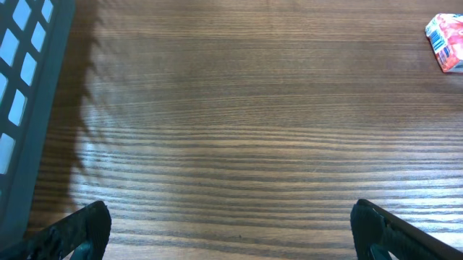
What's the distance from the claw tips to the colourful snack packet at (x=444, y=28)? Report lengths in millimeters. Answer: 349 millimeters
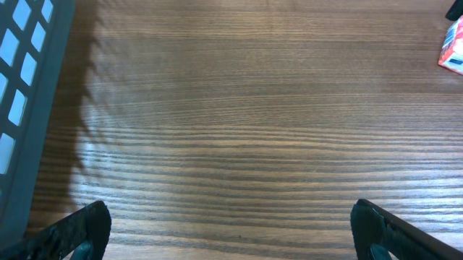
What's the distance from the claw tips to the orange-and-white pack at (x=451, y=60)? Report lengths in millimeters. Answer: 327 millimeters
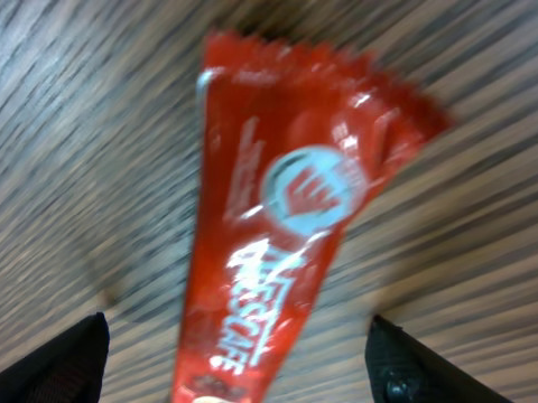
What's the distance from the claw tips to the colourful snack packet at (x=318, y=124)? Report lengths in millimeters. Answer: 65 millimeters
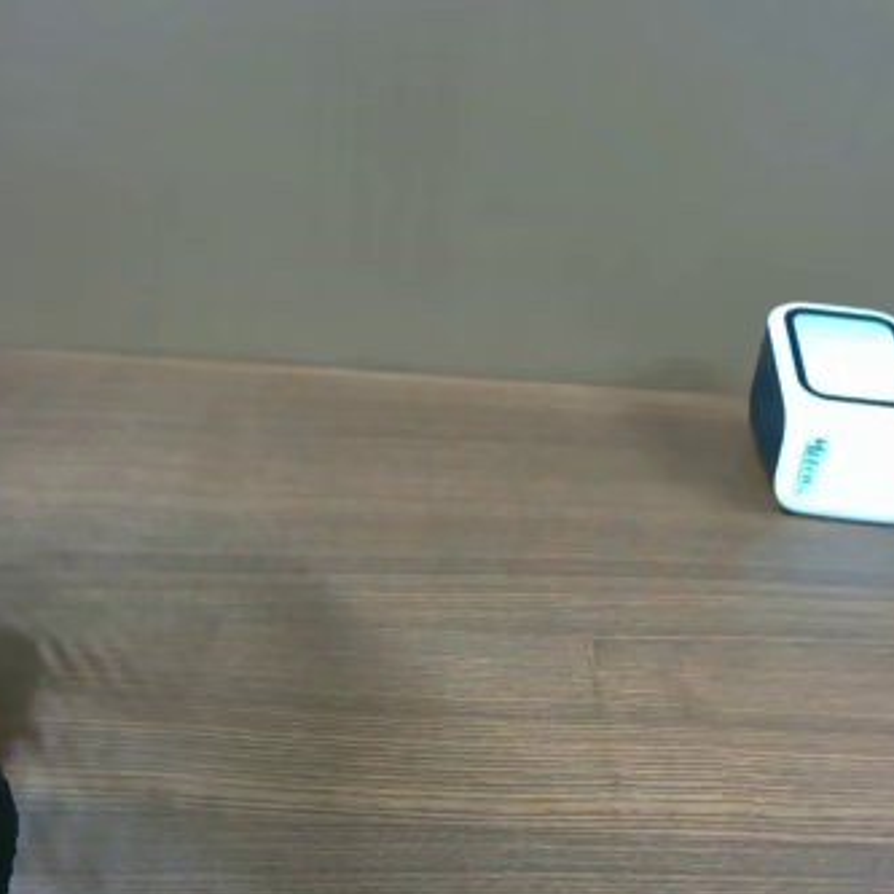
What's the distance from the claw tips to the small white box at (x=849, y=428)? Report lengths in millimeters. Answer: 439 millimeters
